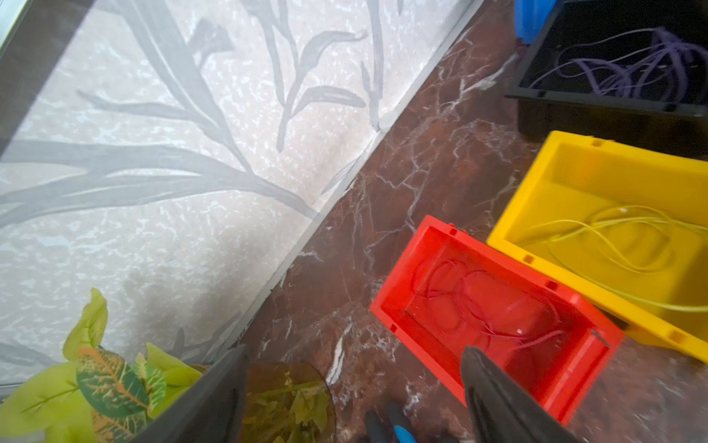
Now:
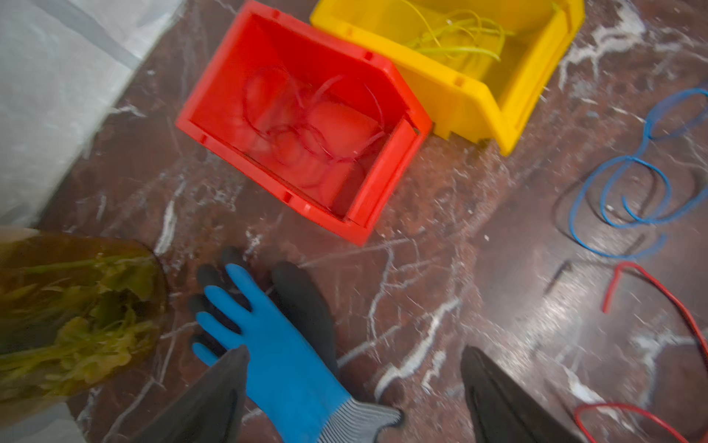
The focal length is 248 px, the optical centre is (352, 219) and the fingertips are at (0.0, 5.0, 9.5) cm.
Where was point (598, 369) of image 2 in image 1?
out of view
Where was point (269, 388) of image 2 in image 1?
out of view
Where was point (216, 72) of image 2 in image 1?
[402, 270]
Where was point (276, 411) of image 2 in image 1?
out of view
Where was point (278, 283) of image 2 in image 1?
out of view
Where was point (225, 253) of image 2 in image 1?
[390, 408]
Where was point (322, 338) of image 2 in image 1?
out of view
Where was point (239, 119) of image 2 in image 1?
[410, 293]
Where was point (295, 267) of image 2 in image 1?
[457, 441]
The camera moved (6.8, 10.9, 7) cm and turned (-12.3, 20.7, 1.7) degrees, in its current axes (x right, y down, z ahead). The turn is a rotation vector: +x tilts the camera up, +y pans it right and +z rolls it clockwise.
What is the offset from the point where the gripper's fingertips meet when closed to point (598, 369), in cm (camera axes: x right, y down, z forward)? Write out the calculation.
Match in image 1: out of view, so can't triangulate
Depth by eye ≈ 19.4 cm
Right of the camera ≈ 19.3 cm
Down from the camera ≈ 11.0 cm
Offset = (right, down, depth) − fingertips = (19.3, 11.0, 19.4) − (0.0, 5.0, 9.5) = (19.3, 6.0, 9.9) cm
Is that point where the fingertips would close? no
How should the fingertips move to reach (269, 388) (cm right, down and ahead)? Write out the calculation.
Match in image 1: out of view, so can't triangulate
Depth by eye ≈ 22.3 cm
Right of the camera ≈ -7.5 cm
Down from the camera ≈ 14.2 cm
Offset = (right, down, depth) − fingertips = (-7.5, 14.2, 22.3) − (0.0, 5.0, 9.5) = (-7.5, 9.2, 12.8) cm
Is that point where the fingertips would close? no
